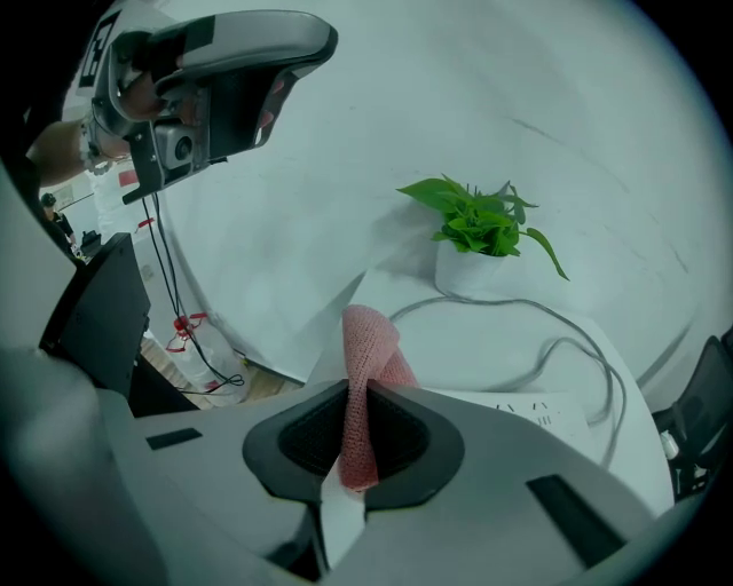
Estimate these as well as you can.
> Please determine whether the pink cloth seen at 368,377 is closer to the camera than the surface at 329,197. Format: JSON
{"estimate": true}
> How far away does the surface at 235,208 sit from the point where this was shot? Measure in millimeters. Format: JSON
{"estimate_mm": 354}
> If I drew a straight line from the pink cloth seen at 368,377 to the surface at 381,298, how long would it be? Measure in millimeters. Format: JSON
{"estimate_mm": 177}
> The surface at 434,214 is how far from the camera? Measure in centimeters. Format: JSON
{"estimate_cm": 27.4}
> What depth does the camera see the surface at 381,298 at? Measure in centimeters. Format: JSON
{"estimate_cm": 26.8}
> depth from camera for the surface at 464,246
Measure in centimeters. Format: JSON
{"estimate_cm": 18.1}
